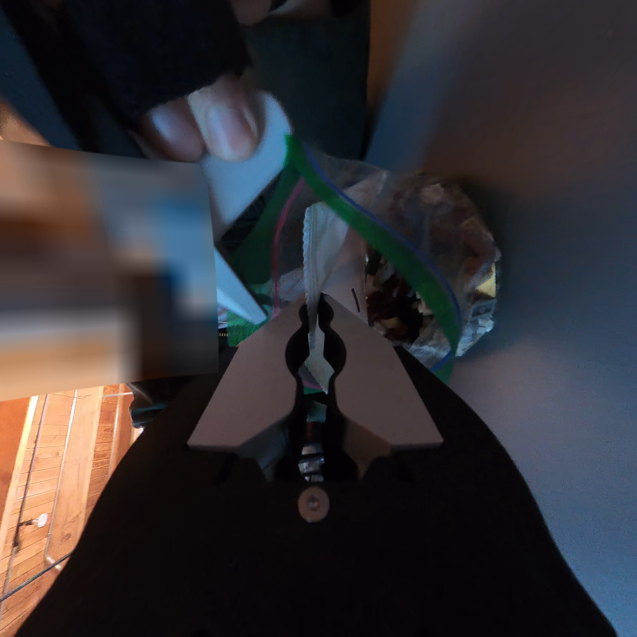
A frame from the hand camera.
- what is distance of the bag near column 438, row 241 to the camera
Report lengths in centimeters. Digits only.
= 12.6
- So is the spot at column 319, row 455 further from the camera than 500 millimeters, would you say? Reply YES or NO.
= YES
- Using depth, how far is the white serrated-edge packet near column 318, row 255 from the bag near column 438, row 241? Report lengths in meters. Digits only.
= 0.057
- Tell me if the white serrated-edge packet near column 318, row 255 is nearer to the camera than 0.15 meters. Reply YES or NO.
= YES
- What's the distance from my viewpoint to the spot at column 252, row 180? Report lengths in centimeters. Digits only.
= 9.0
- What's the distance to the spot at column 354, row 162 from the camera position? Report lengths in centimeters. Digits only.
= 12.0
